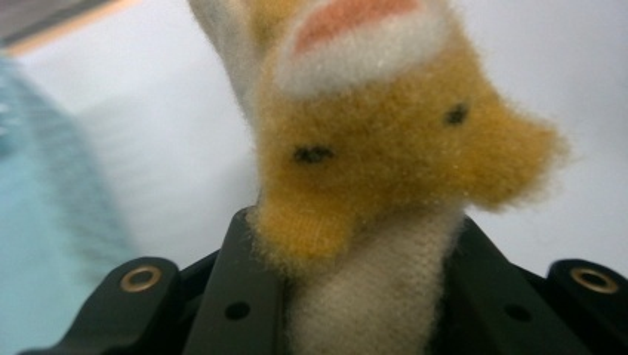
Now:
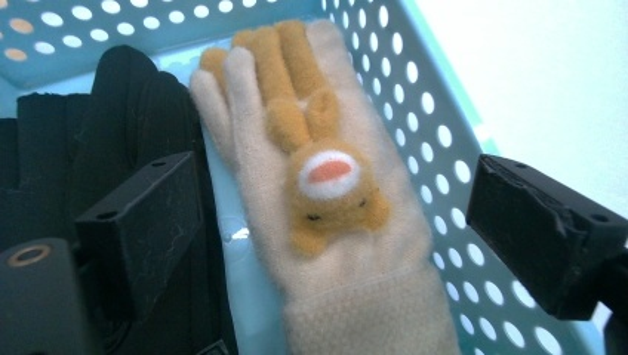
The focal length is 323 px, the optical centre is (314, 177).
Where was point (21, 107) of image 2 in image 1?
out of view
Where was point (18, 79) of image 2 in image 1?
out of view
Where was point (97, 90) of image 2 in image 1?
out of view
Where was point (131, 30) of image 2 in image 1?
out of view
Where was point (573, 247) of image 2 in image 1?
on the gripper
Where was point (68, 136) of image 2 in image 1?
out of view
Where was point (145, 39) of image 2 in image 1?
out of view
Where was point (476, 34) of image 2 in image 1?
[215, 103]
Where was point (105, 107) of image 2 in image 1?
out of view
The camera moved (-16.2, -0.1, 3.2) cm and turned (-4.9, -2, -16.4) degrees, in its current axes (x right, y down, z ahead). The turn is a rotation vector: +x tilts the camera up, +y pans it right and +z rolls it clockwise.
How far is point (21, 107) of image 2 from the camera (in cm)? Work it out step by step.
In image 1: out of view, so can't triangulate
Depth by eye ≈ 15.4 cm
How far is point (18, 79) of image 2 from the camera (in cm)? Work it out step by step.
In image 1: out of view, so can't triangulate
Depth by eye ≈ 18.7 cm
